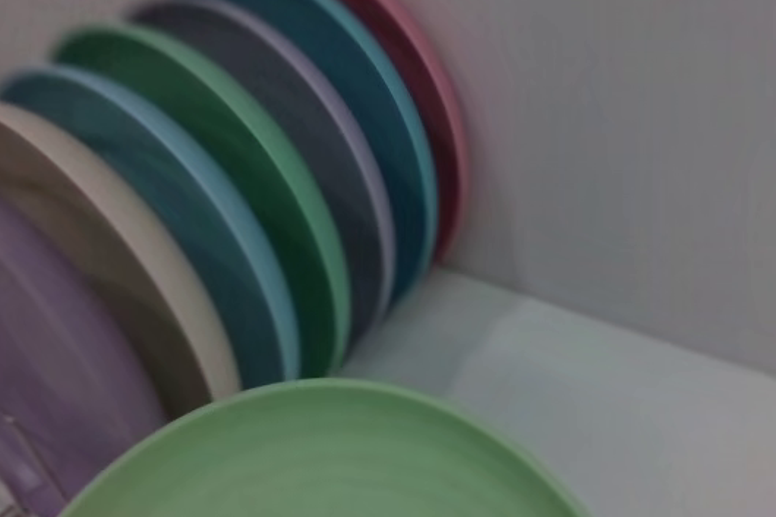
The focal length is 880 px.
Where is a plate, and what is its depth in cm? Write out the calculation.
Pixel: (177, 179)
Edge pixels: (54, 67), (298, 355)
Apparent size = sqrt((298 - 54)^2 + (355 - 67)^2) = 377 px
Real size ≈ 15.1 cm
Distance = focal length * real size / apparent size = 880 * 15.1 / 377 = 35.2 cm
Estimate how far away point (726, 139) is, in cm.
37.7
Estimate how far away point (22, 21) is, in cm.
61.9
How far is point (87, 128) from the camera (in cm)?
36.5
